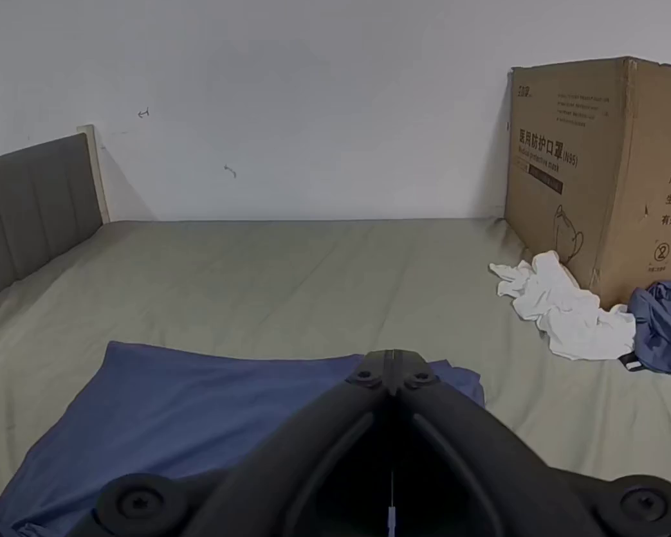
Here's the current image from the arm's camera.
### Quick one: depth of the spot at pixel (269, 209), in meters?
1.233m.

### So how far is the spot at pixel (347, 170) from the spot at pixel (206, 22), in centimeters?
68.7cm.

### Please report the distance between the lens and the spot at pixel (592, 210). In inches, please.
22.3in.

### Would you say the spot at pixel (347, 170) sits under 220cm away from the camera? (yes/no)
Yes.

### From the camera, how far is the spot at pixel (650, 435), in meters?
0.338m.

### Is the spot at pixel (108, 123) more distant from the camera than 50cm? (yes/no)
Yes.

